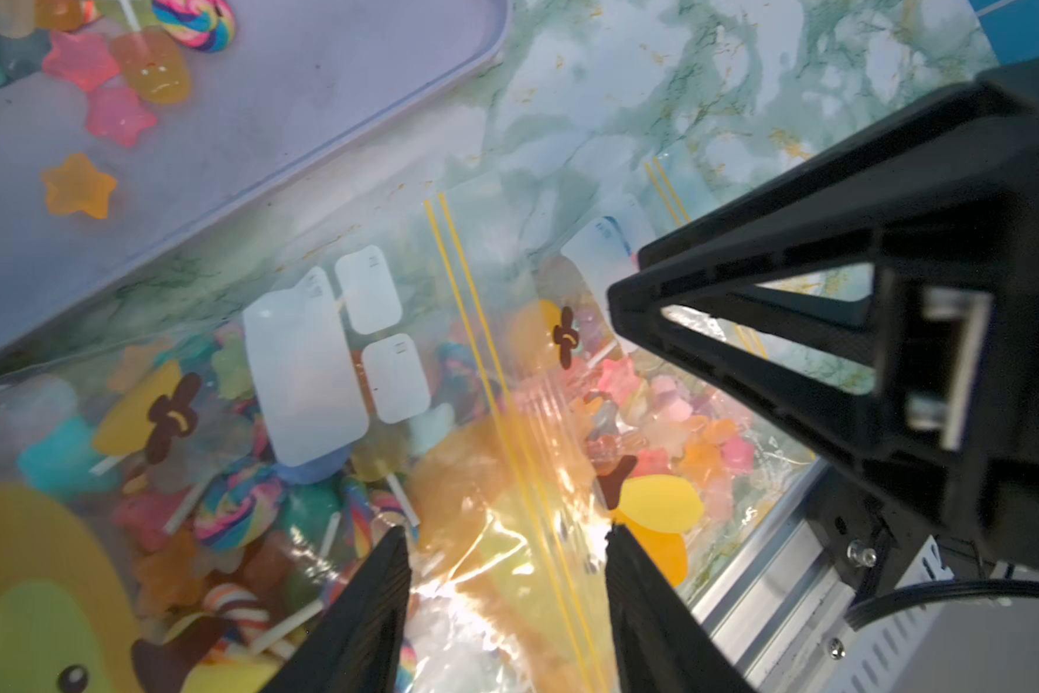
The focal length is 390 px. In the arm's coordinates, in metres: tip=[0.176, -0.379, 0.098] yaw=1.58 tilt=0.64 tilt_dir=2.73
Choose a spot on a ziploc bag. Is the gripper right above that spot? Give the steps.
Ziploc bag: at (174, 481)
Going straight down, the gripper lands at: (459, 486)
Gap right in the image ≈ -0.088 m
Gap up in the image ≈ 0.009 m
Image right, in the arm's axes = (cos(yaw), sin(yaw)) = (cos(1.58), sin(1.58)) = (-0.009, 1.000)
Image up, in the arm's axes = (-sin(yaw), cos(yaw)) = (-1.000, -0.009)
Move = gap right × image right + gap up × image up = -0.088 × (-0.009, 1.000) + 0.009 × (-1.000, -0.009) = (-0.008, -0.088) m
New position = tip + move = (0.176, -0.379) + (-0.008, -0.088) = (0.168, -0.467) m
Distance to move = √((-0.008)² + (-0.088)²) = 0.088 m
Lined up (within 0.02 m)? 0.088 ≥ 0.02, so no
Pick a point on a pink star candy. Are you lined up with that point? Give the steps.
Pink star candy: at (120, 117)
Going straight down, the gripper lands at: (459, 486)
Gap right in the image ≈ -0.127 m
Gap up in the image ≈ 0.130 m
Image right, in the arm's axes = (cos(yaw), sin(yaw)) = (cos(1.58), sin(1.58)) = (-0.009, 1.000)
Image up, in the arm's axes = (-sin(yaw), cos(yaw)) = (-1.000, -0.009)
Move = gap right × image right + gap up × image up = -0.127 × (-0.009, 1.000) + 0.130 × (-1.000, -0.009) = (-0.129, -0.128) m
New position = tip + move = (0.176, -0.379) + (-0.129, -0.128) = (0.047, -0.507) m
Distance to move = √((-0.129)² + (-0.128)²) = 0.182 m
Lined up (within 0.02 m)? 0.182 ≥ 0.02, so no
